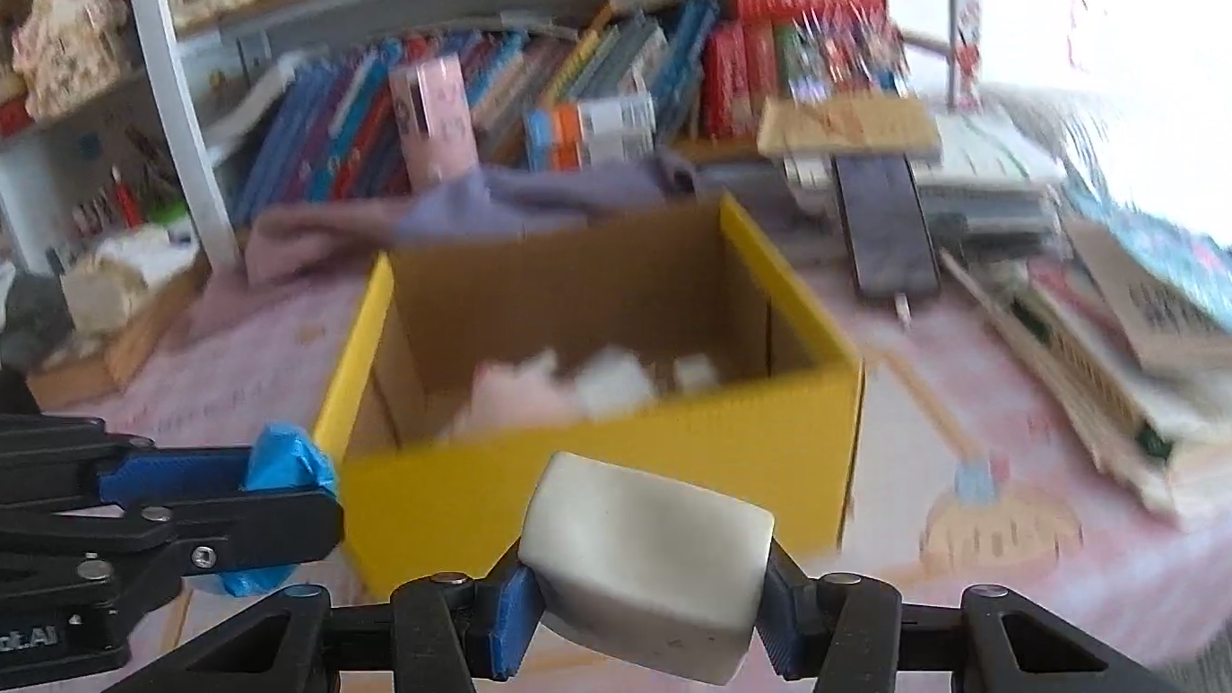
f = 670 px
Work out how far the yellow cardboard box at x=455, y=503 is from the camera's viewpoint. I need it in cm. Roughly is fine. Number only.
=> 27
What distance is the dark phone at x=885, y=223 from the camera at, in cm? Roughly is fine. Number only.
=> 55
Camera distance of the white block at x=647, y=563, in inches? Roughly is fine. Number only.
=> 5
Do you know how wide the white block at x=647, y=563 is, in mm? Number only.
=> 47
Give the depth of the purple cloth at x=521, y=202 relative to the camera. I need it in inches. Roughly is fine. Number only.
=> 27
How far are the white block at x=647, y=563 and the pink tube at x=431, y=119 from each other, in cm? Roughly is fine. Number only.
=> 67
